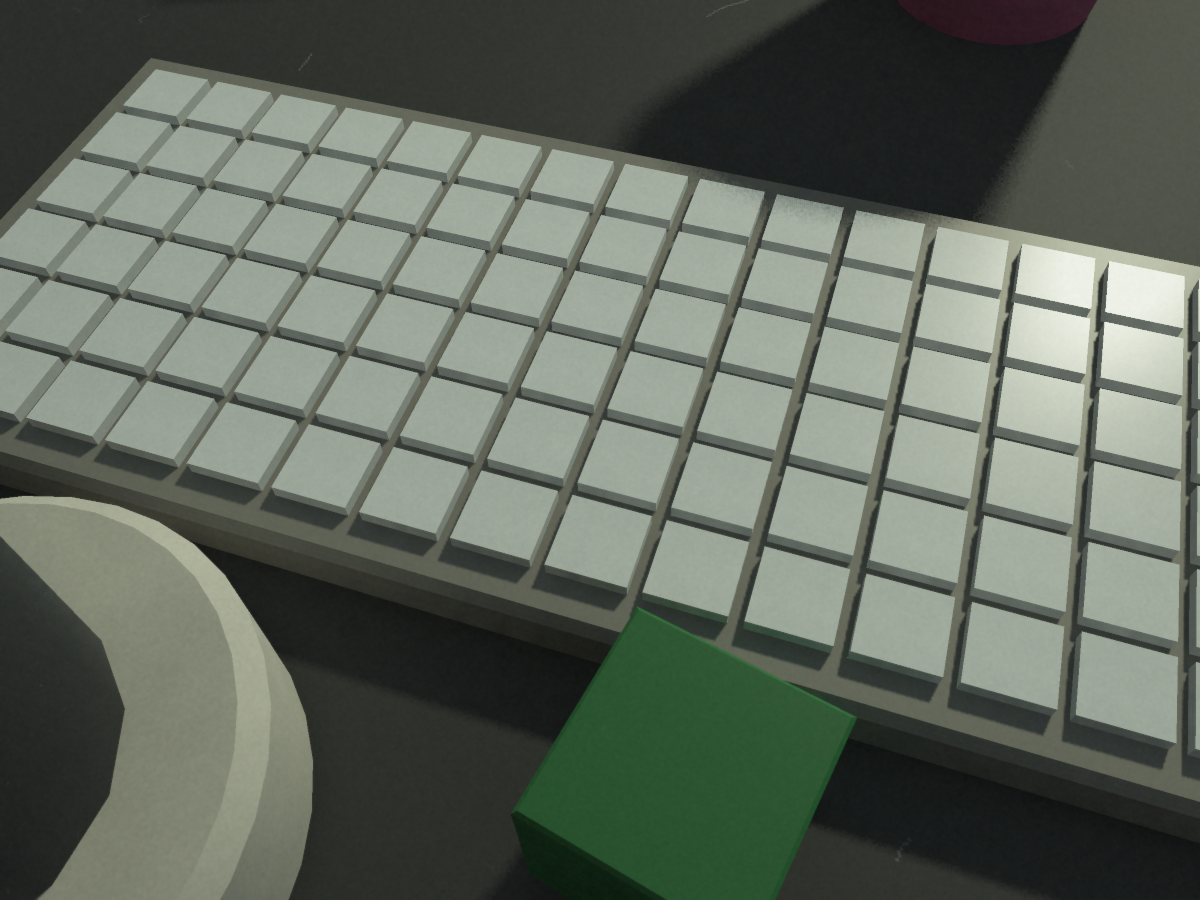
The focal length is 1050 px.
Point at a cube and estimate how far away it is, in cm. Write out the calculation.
Location: (678, 775)
Edges: (561, 731), (796, 850)
Apparent span = √((796 - 561)² + (850 - 731)²) = 263 px
Actual span ≈ 3.7 cm
Depth = focal length · actual span / apparent span = 1050 · 3.7 / 263 = 14.8 cm
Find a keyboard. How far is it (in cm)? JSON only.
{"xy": [636, 413], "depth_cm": 21.4}
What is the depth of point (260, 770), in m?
0.159
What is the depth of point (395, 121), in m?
0.269
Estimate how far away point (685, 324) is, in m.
0.228
